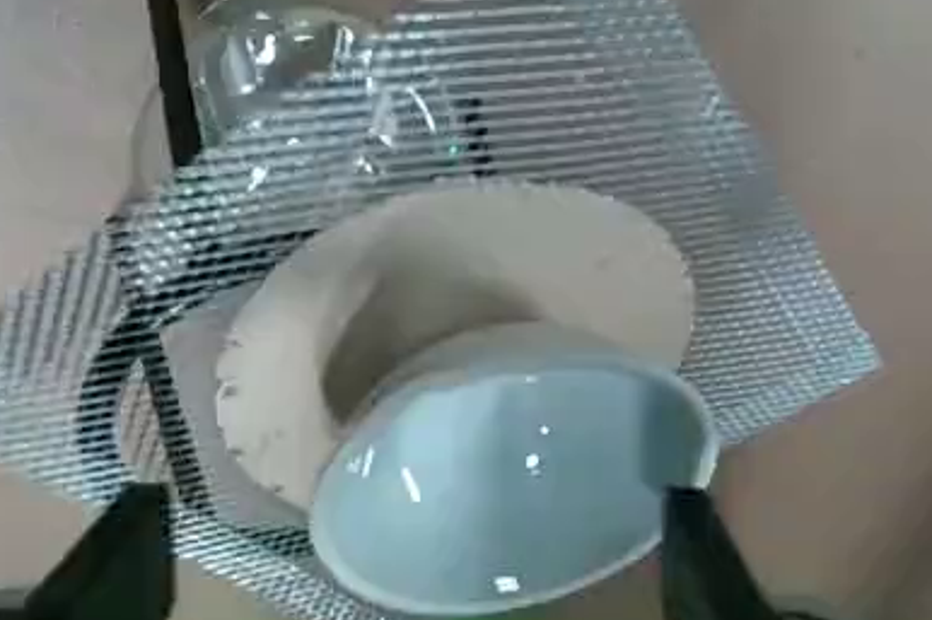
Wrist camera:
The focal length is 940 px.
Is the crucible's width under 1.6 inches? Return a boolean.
false
